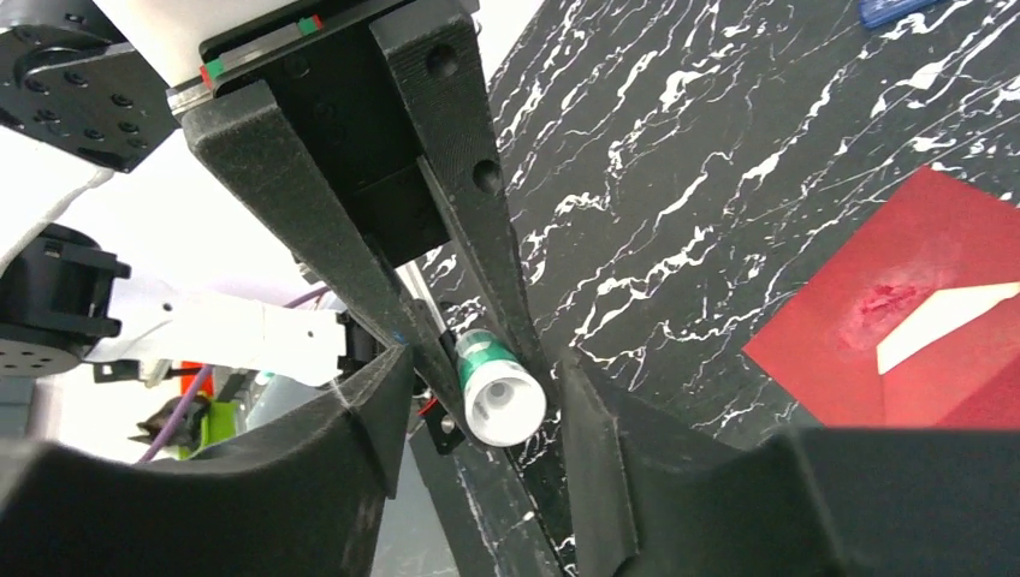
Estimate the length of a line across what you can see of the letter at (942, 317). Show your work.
Real size ~ 2.3 cm
Endpoints: (930, 296), (951, 331)
Size in pixels = sqrt((951 - 930)**2 + (331 - 296)**2) = 41 px
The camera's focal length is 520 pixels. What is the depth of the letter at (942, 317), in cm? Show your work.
Distance = focal length * real size / size in pixels = 520 * 2.3 / 41 = 29.2 cm
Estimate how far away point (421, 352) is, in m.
0.152
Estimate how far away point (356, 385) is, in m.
0.109
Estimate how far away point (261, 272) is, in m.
0.808
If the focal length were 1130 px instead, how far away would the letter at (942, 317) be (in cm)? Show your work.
Distance = focal length * real size / size in pixels = 1130 * 2.3 / 41 = 63.4 cm
